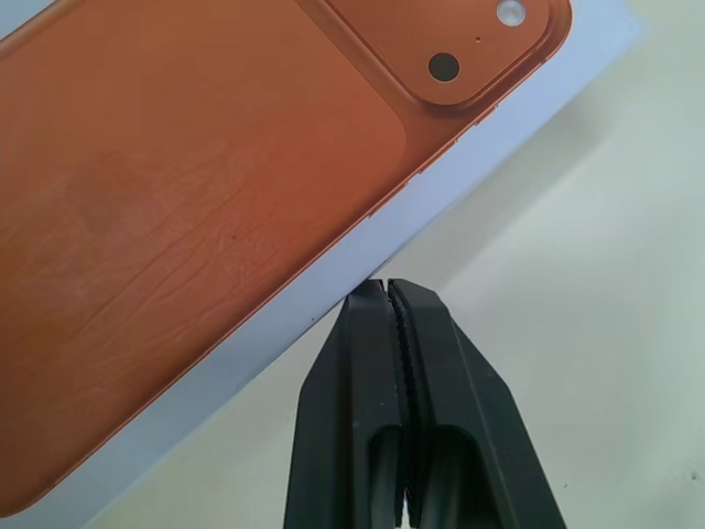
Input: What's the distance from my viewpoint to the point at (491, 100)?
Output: 0.101 meters
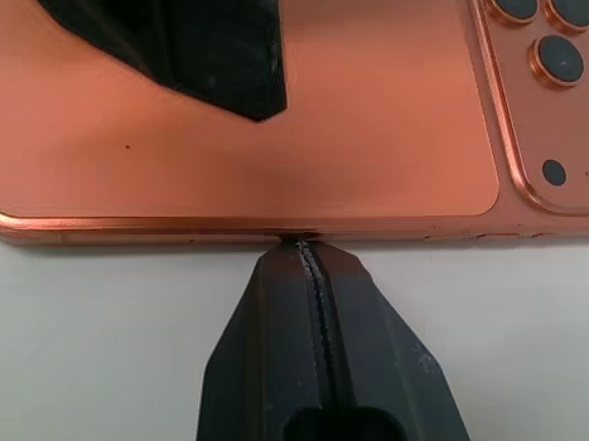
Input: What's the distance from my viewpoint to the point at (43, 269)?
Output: 0.090 meters
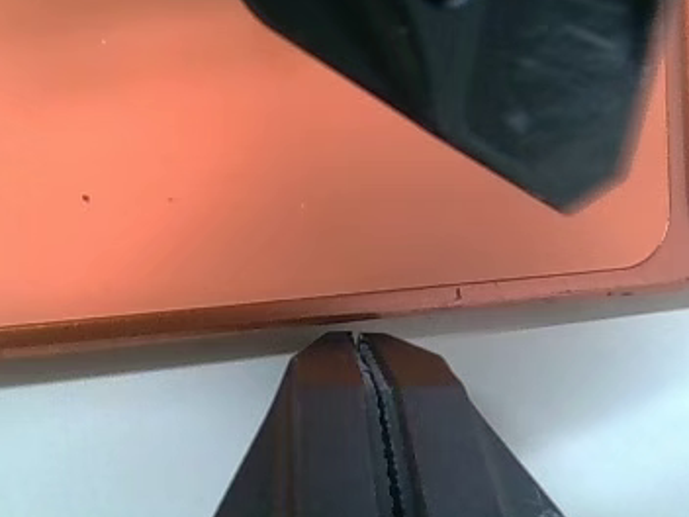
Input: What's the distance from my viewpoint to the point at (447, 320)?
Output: 0.108 meters
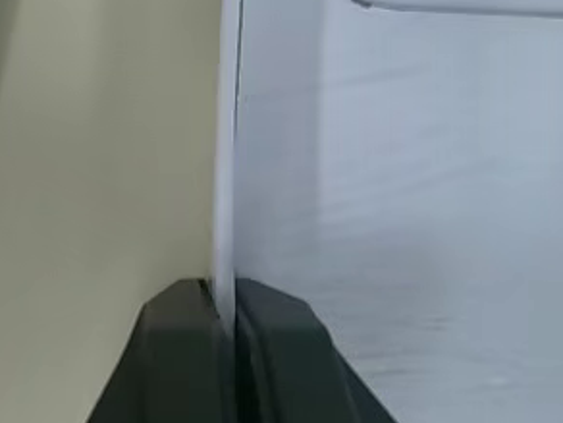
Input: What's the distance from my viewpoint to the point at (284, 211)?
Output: 0.102 meters
